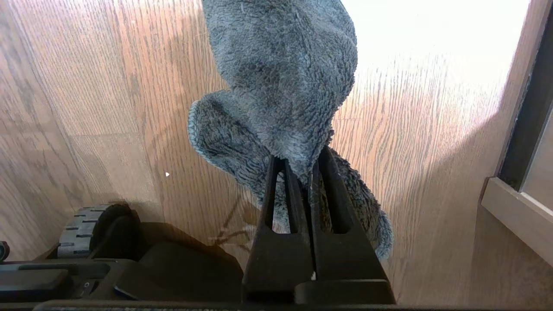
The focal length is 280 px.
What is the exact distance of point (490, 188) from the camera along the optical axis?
1.626 feet

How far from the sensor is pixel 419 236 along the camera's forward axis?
561 mm

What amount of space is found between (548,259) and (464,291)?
0.987ft

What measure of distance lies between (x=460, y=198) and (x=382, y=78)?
290 millimetres

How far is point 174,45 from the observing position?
0.42 meters

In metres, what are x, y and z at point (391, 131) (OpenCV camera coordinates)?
(0.196, -0.034, 0.471)

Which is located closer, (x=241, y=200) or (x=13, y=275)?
(x=13, y=275)

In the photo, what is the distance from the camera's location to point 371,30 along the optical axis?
16.13 inches

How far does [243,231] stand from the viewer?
554 millimetres

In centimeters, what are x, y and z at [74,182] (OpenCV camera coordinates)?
(-37.4, 5.7, 51.5)

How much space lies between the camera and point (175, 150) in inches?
19.16

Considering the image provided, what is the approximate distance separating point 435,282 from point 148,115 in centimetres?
68.7

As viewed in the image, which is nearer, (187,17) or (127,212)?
(187,17)

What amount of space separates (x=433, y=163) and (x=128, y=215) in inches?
22.33

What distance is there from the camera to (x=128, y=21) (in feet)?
1.34

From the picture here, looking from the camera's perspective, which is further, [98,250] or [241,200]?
[241,200]

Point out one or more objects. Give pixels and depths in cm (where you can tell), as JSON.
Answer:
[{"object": "floor", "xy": [107, 86], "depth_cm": 44.4}, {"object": "cloth", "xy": [281, 86]}]

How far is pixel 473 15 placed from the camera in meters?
0.40
